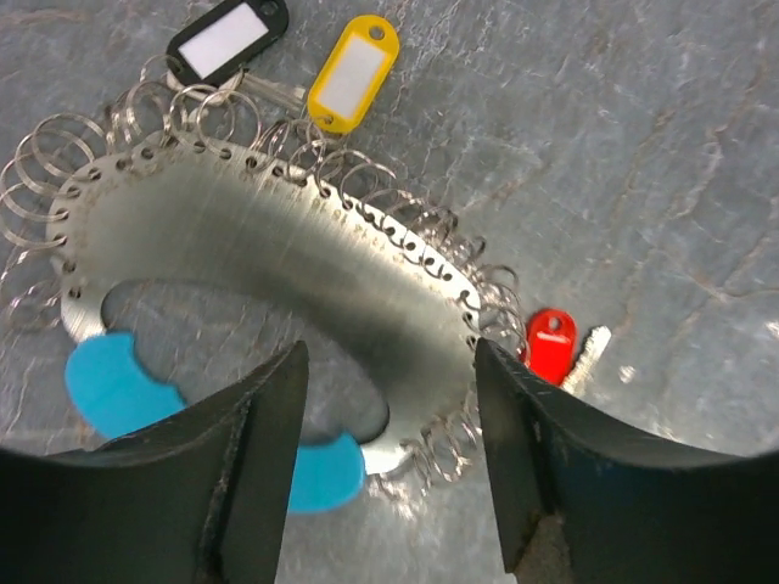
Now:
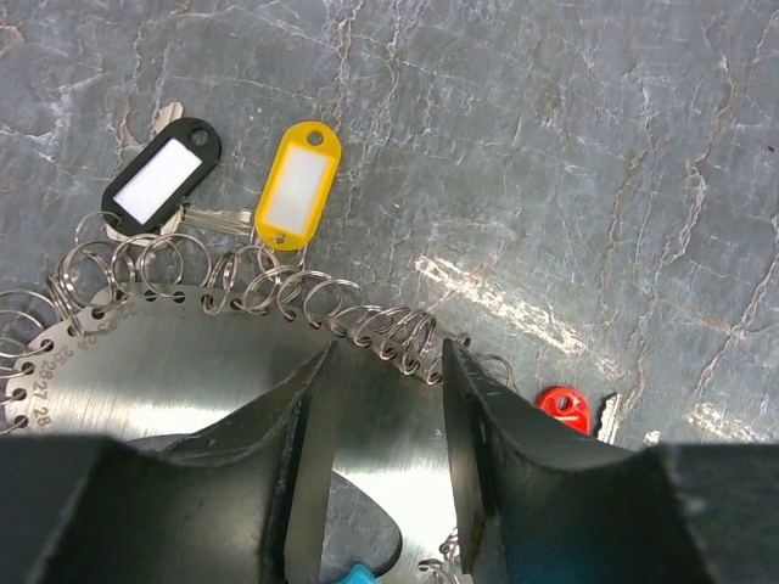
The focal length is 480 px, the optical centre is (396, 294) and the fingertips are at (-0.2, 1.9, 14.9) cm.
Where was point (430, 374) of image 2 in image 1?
[443, 272]
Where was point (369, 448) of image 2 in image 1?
[375, 328]
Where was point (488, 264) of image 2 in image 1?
[512, 185]
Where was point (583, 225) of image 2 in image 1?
[604, 168]
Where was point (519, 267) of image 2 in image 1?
[539, 193]
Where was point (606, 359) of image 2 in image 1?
[600, 293]
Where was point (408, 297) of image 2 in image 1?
[435, 199]
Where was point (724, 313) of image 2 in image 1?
[712, 274]
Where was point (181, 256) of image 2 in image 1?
[234, 117]
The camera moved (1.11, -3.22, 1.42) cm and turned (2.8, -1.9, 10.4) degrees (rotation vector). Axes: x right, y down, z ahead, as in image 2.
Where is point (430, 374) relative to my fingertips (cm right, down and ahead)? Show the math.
In image 1: (443, 272)
Lens distortion: small
Without the rotation = (443, 272) rotated by (-2.8, 1.9, -10.4) degrees = (456, 286)
Disparity in y = 286 - 374 = -88 px
Pixels from centre = 286 - 294 = -8 px
Depth = (focal length * move down - pixels from centre * move ahead) / disparity = (480 * (-3.22) - (-8) * 1.42) / (-88) = (-1545.6 - (-11.36)) / (-88) = -1534.24 / (-88) = 17.4 cm
Right of the camera = (x - centre x) * depth / focal length = (430 - 396) * 17.4 / 480 = 1.2 cm
Down from the camera = (y - centre y) * depth / focal length = (374 - 294) * 17.4 / 480 = 2.9 cm
Offset = (right, down, depth) - fingertips = (1.2, 2.9, 17.4) - (-0.2, 1.9, 14.9) = (1.4, 1.0, 2.5) cm
Between the fingers? no
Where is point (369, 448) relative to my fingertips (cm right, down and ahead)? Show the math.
In image 1: (375, 328)
Lens distortion: small
Without the rotation = (375, 328) rotated by (-2.8, 1.9, -10.4) degrees = (399, 353)
Disparity in y = 353 - 448 = -95 px
Pixels from centre = 353 - 294 = 59 px
Depth = (focal length * move down - pixels from centre * move ahead) / disparity = (480 * (-3.22) - 59 * 1.42) / (-95) = (-1545.6 - 83.78) / (-95) = -1629.38 / (-95) = 17.2 cm
Right of the camera = (x - centre x) * depth / focal length = (369 - 396) * 17.2 / 480 = -1.0 cm
Down from the camera = (y - centre y) * depth / focal length = (448 - 294) * 17.2 / 480 = 5.5 cm
Offset = (right, down, depth) - fingertips = (-1.0, 5.5, 17.2) - (-0.2, 1.9, 14.9) = (-0.8, 3.6, 2.3) cm
Between the fingers? no
